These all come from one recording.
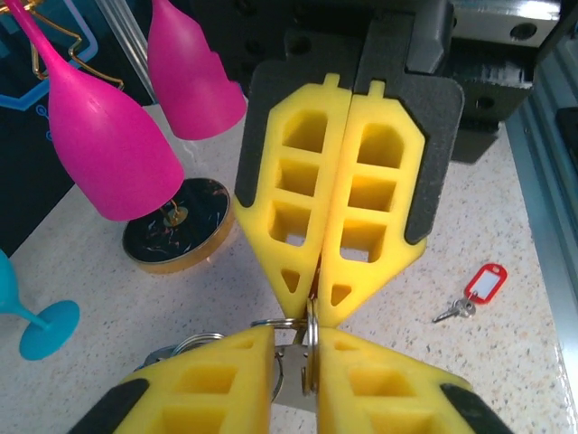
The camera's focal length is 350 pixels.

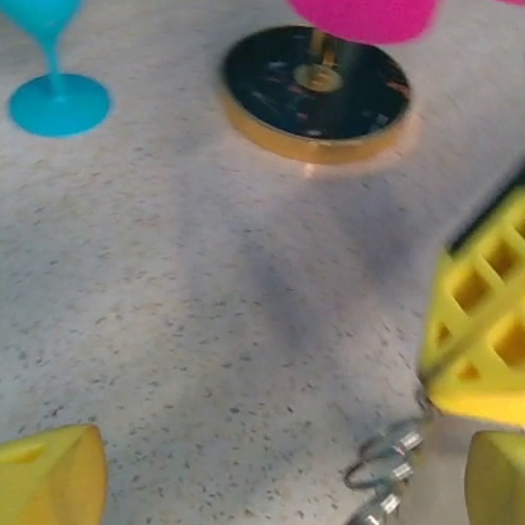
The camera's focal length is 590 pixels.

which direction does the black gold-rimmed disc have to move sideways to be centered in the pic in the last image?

Left

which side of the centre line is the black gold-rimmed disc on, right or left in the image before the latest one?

Left

